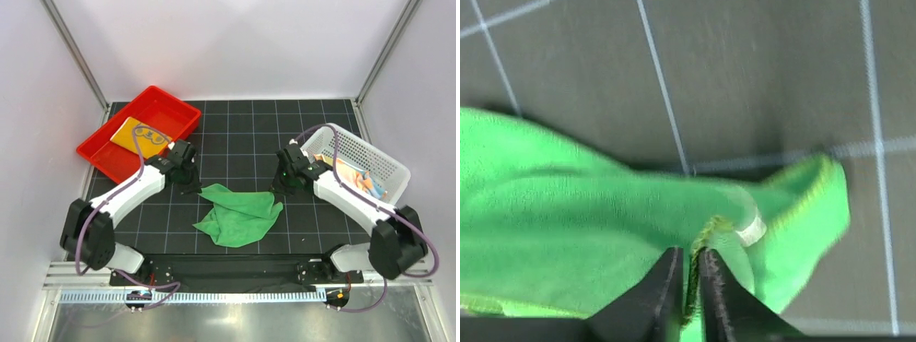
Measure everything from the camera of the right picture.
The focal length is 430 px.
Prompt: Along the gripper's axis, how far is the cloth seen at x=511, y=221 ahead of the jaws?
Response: 0.077 m ahead.

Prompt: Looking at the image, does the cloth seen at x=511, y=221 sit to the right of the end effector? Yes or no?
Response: no

